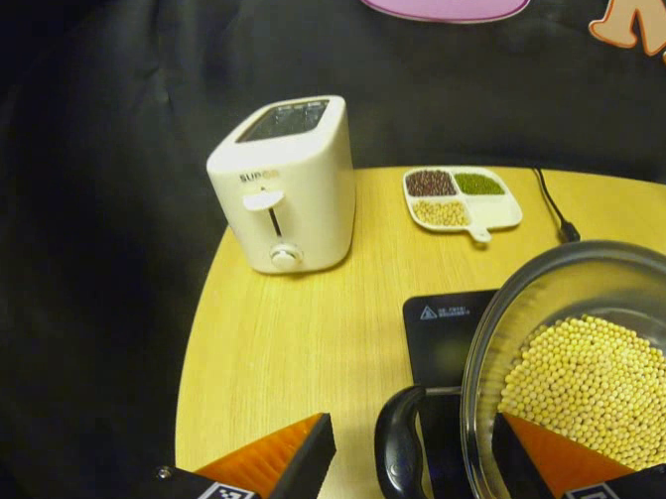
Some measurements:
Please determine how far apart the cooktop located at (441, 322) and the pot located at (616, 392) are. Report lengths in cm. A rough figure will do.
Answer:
roughly 16 cm
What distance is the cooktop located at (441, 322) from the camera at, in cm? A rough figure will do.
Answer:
roughly 24 cm
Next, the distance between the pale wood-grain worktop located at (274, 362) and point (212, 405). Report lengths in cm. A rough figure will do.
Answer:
roughly 8 cm
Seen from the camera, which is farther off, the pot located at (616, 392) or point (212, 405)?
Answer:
point (212, 405)
